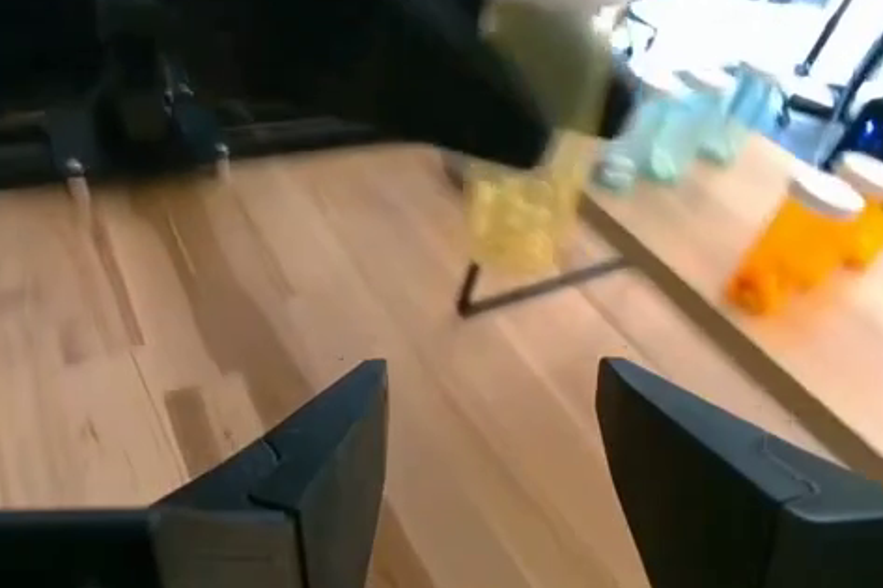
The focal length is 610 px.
(1) I need to center on the yellow pill bottle at (x=792, y=260). Shift left or right?
Solution: right
(2) I need to center on the white cap at (x=867, y=172). Shift left or right?
Solution: right
(3) How far does the TCP still need to travel forward to reach the level of the white cap at (x=867, y=172) (inches)?
Solution: 6.2
(4) How much reach is still needed along the approach axis to get level with the yellow pill bottle at (x=792, y=260) (inches)?
Solution: 5.6
